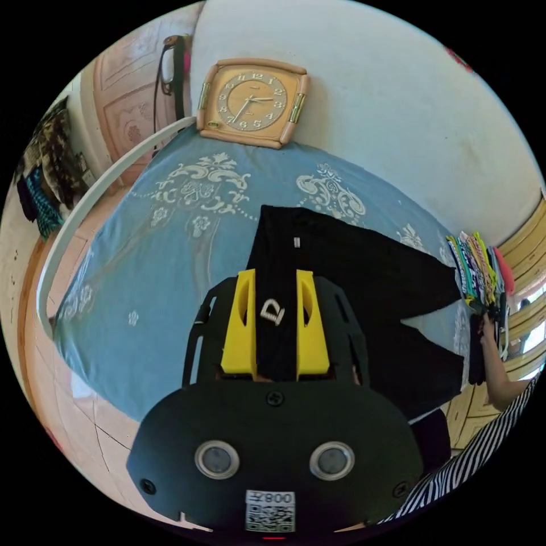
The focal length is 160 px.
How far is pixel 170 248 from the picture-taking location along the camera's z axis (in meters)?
0.289

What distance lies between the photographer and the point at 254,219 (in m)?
0.357

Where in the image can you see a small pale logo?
(273,311)

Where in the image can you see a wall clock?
(253, 103)

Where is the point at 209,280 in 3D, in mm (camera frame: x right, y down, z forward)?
(-120, 5, 282)

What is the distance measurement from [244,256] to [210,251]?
69mm

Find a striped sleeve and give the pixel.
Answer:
(471, 455)

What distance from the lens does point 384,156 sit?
0.534 m

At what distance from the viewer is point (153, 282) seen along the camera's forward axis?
256mm

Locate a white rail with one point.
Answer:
[85, 199]

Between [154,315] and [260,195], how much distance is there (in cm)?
37.0

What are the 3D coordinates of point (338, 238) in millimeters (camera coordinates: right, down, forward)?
(155, -96, 367)

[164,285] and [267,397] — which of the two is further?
[164,285]

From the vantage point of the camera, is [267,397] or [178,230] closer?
[267,397]

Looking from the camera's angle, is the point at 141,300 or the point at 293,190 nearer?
the point at 141,300

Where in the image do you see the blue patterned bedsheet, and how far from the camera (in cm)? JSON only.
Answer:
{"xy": [170, 239], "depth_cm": 29.6}

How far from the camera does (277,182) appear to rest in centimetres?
42.9

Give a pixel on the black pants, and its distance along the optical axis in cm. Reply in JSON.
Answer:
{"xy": [369, 273], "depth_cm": 34.9}

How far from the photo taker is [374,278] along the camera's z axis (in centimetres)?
34.8

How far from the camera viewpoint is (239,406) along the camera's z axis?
4.4 cm

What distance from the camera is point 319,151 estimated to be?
59.2 centimetres

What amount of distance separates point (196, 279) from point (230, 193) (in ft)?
0.808

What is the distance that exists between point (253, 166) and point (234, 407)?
57.2 centimetres
